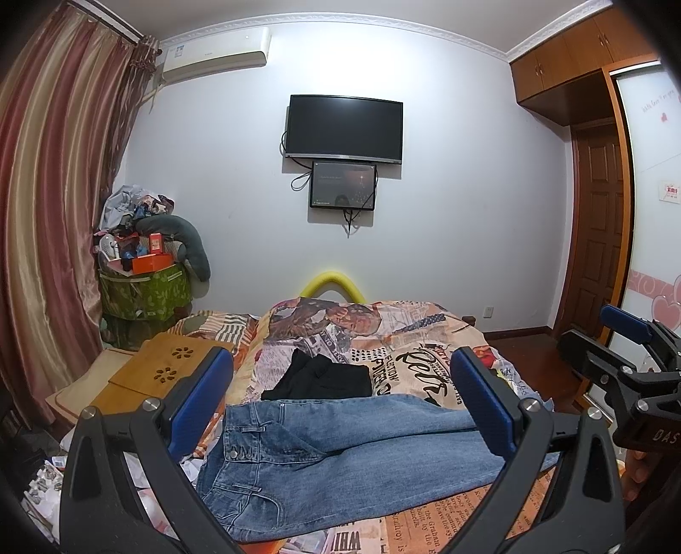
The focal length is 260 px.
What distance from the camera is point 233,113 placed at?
142.3 centimetres

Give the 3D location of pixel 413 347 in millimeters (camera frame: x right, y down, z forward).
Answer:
(226, 223, 779)

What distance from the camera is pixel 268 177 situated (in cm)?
155.4

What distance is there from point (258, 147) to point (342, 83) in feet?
2.35

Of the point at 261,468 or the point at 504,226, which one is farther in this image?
the point at 504,226

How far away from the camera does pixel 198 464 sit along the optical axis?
1.307 ft

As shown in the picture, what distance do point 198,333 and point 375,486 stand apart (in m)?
0.91

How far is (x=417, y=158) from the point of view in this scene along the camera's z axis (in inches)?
61.99

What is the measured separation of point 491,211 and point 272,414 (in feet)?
6.28

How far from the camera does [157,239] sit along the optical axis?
125.5 cm

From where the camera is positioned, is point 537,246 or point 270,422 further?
point 537,246

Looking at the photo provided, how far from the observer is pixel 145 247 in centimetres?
125.5

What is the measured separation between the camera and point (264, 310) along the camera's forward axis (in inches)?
68.93

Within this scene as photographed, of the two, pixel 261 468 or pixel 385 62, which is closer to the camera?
pixel 261 468

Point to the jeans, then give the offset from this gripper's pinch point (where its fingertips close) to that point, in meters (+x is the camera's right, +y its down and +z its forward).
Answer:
(340, 460), offset (-0.001, 0.271, 0.228)

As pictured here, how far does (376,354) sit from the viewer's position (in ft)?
2.74

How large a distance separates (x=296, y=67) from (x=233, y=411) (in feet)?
6.37

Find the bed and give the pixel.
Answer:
[430,529]

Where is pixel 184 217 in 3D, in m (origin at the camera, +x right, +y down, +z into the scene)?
(-1.098, -0.408, 1.559)
